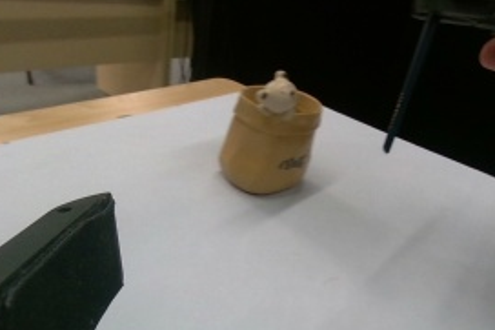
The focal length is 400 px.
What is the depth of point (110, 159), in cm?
35.8
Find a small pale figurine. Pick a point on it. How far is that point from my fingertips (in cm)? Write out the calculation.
Where the fingertips would meet: at (307, 209), depth ~ 11.2 cm
Small pale figurine: at (277, 97), depth ~ 30.0 cm
Forward = object depth - fingertip depth = 30.0 - 11.2 = 18.8 cm
Right of the fingertips ~ -0.6 cm
Down from the fingertips ~ -8.1 cm
Straight-line distance = sqrt(forward**2 + right**2 + down**2) = sqrt(18.8**2 + (-0.6)**2 + (-8.1)**2) = 20.5 cm
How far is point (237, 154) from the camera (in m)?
0.34
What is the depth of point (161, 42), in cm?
182.0
